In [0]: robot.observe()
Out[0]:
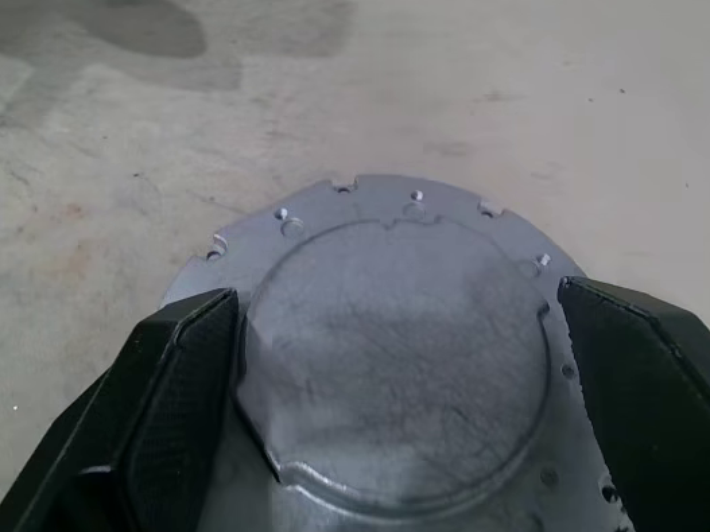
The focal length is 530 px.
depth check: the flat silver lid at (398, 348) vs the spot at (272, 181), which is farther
The spot at (272, 181)
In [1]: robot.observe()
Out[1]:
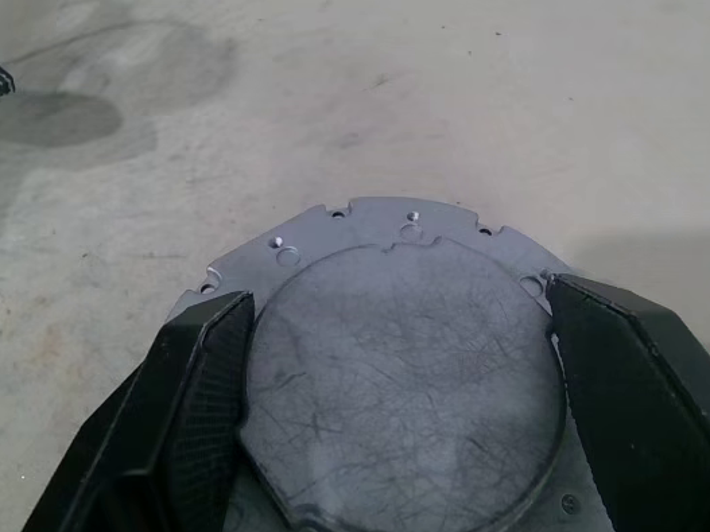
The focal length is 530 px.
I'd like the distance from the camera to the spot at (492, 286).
10.3 cm
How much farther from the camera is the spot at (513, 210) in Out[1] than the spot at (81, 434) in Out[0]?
9.7 cm
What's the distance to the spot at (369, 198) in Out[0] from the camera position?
11.9 cm
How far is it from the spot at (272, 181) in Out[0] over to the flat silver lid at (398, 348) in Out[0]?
8.2 cm
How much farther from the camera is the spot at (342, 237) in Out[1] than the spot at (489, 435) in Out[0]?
2.6 cm
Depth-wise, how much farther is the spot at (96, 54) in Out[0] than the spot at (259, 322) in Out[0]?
9.4 cm
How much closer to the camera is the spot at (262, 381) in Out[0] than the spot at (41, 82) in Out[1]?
16.2 cm
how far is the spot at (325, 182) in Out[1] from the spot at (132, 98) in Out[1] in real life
11.3 cm
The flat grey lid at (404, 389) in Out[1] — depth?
9.1 cm
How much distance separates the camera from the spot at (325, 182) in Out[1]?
18.0 cm
